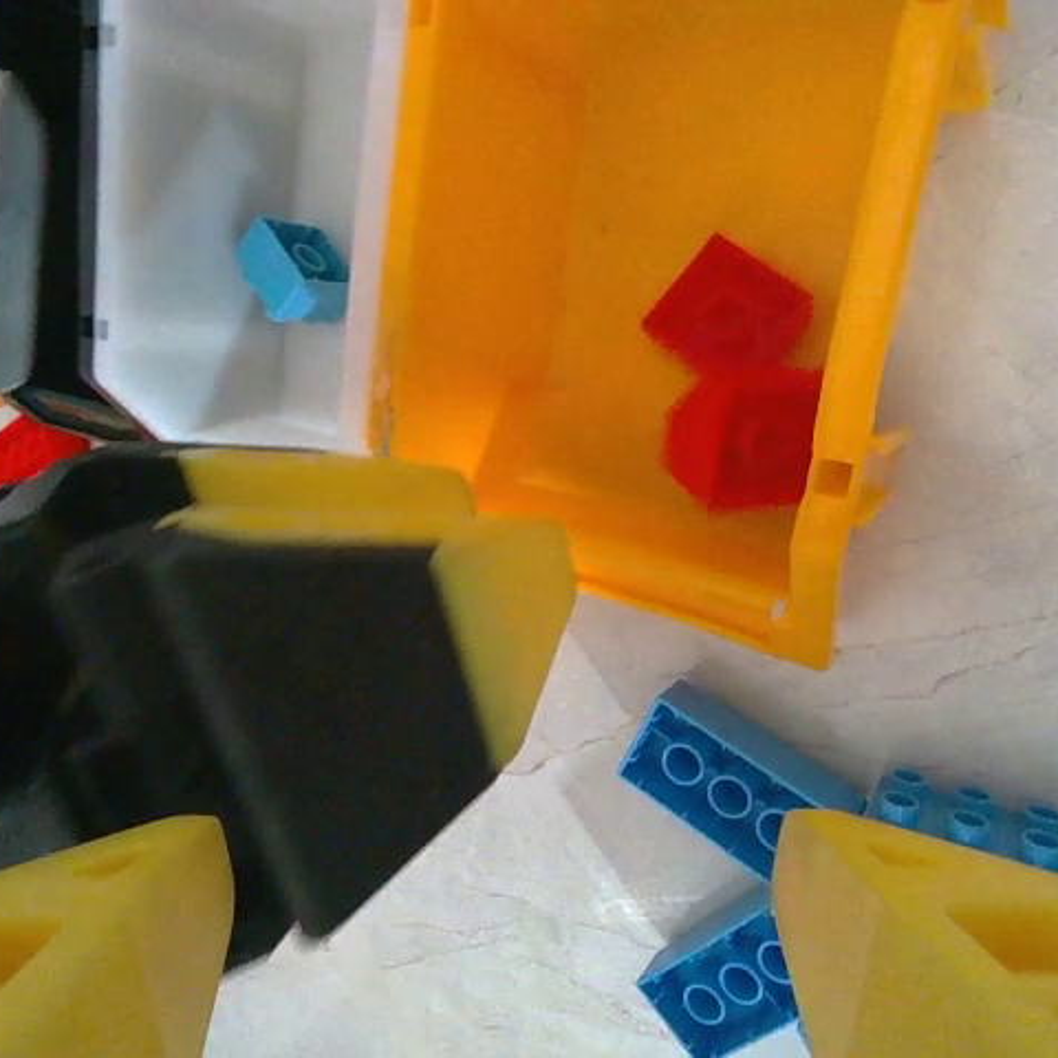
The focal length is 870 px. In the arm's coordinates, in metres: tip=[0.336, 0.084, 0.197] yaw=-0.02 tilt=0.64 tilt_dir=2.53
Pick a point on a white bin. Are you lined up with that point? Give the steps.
White bin: at (177, 331)
Going straight down, the gripper lands at: (797, 619)
Error right in the picture ≈ -0.209 m
Error up in the picture ≈ 0.082 m
Picture right, in the arm's axes = (cos(yaw), sin(yaw)) = (cos(-0.02), sin(-0.02)) = (1.000, -0.020)
Picture up, in the arm's axes = (-sin(yaw), cos(yaw)) = (0.020, 1.000)
Move = error right · picture right + error up · picture up = -0.209 · (1.000, -0.020) + 0.082 · (0.020, 1.000) = (-0.207, 0.086) m
New position = tip + move = (0.336, 0.084) + (-0.207, 0.086) = (0.129, 0.170) m
Length of the move = √((-0.207)² + 0.086²) = 0.224 m
Lined up (within 0.02 m)? 0.224 ≥ 0.02, so no
